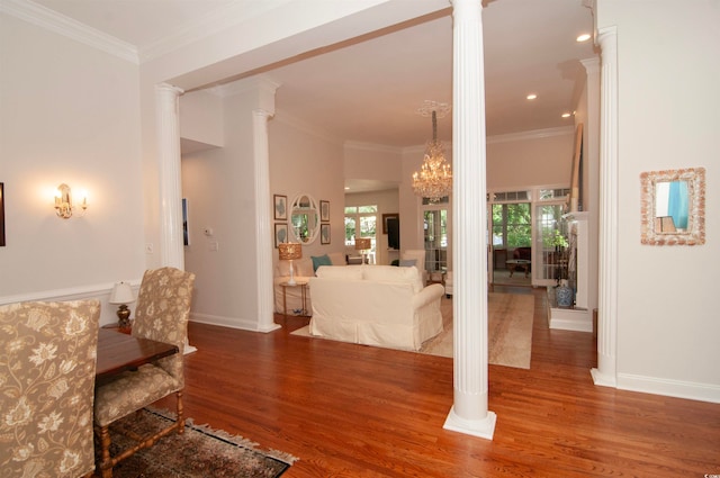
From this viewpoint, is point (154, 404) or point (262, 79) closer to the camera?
point (154, 404)

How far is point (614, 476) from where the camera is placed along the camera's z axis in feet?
6.65

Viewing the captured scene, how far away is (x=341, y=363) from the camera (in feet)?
12.5

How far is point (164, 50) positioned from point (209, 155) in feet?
5.88

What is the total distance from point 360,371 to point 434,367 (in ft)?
2.52

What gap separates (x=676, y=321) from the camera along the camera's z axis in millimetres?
2900

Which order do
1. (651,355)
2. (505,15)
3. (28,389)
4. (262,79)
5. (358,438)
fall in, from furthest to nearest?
(262,79)
(505,15)
(651,355)
(358,438)
(28,389)

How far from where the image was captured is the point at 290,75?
197 inches

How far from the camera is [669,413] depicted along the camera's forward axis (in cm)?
265

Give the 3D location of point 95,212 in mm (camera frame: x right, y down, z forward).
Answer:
(-2905, -296, 3885)

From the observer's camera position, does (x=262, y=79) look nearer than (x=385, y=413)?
No

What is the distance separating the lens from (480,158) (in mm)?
2451

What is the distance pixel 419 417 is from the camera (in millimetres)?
2691

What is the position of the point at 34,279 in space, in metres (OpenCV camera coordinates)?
(-3.12, 0.39, 3.39)

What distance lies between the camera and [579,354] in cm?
394

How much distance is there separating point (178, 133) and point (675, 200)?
5056 mm

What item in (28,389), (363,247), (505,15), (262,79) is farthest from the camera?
(363,247)

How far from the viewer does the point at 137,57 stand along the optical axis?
4234 mm

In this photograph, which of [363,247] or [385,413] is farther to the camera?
[363,247]

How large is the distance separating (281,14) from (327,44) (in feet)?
1.56

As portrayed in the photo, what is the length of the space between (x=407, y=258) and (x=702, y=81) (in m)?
5.38

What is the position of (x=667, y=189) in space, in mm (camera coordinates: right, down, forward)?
(2526, -406, 2908)

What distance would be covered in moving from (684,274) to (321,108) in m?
5.48
